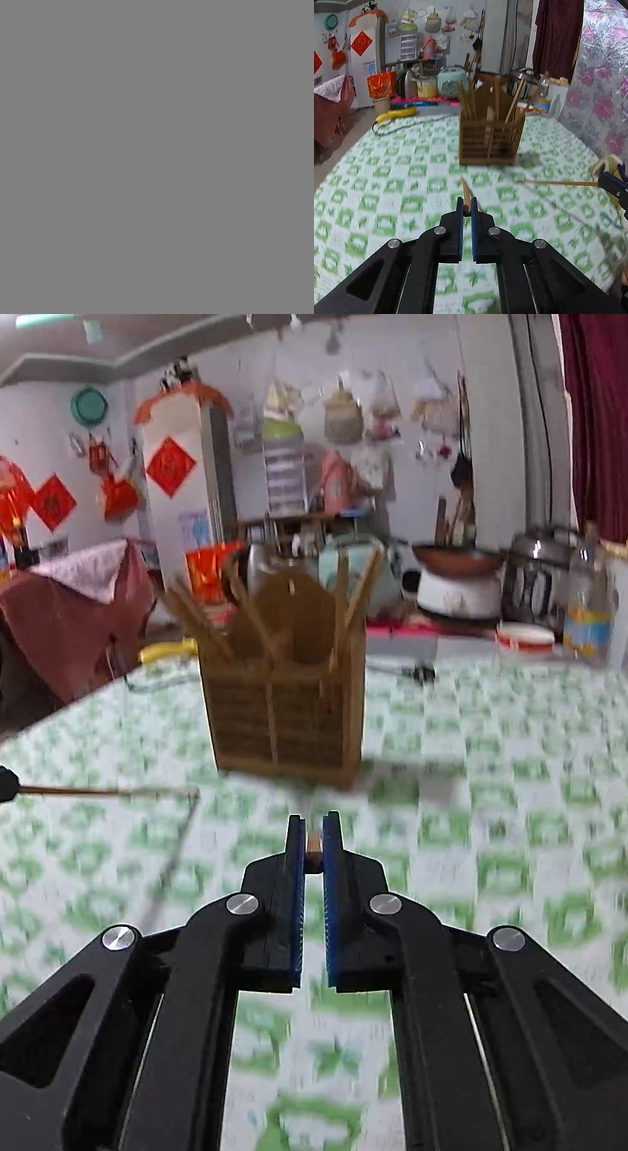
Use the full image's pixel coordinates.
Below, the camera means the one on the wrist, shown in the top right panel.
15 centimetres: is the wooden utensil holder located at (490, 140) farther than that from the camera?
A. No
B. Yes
B
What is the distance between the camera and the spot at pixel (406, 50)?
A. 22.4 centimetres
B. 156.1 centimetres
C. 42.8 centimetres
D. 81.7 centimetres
B
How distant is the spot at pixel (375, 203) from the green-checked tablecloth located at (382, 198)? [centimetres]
1.8 centimetres
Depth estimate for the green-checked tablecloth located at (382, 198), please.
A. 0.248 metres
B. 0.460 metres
A
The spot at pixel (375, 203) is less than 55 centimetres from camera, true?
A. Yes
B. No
A
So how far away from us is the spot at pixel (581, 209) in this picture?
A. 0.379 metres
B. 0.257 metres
B
